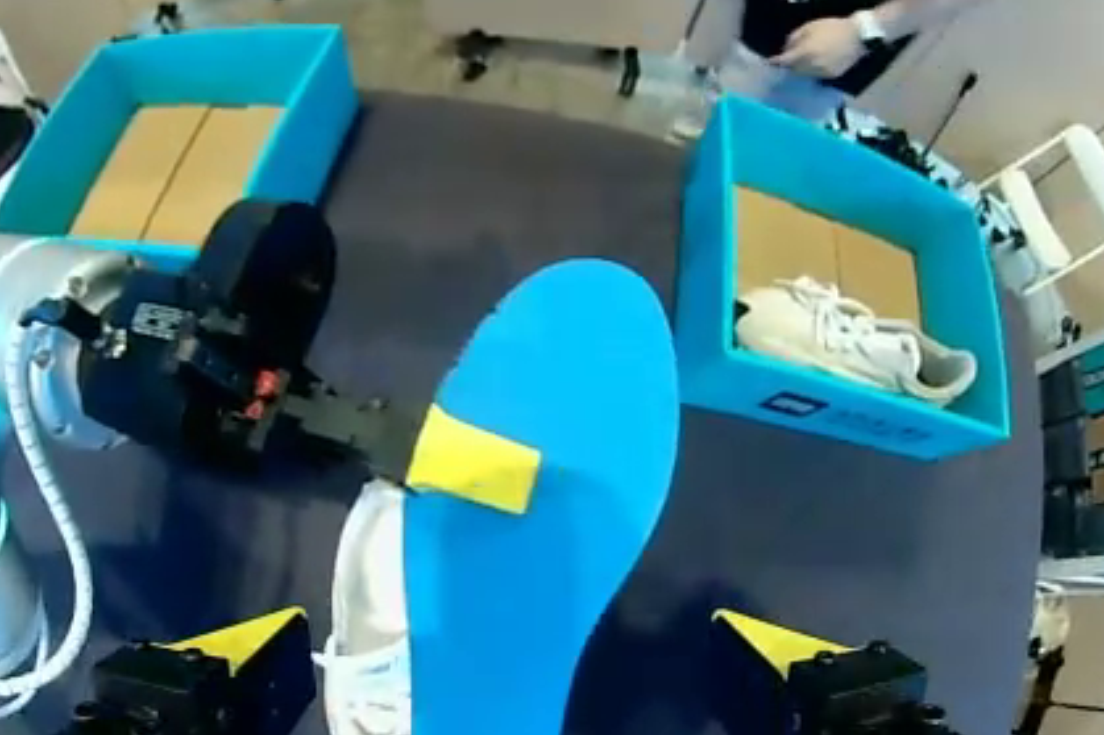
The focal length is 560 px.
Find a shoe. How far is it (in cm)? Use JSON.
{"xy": [364, 699], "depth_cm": 36.7}
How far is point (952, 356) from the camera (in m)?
0.454
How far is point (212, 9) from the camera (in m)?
1.623
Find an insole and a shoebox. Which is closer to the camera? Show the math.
Insole: pixel (570, 375), depth ≈ 19.7 cm
Shoebox: pixel (765, 151), depth ≈ 52.6 cm
Depths: 19.7 < 52.6
Closer to the camera: insole
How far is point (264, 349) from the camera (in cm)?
16.8
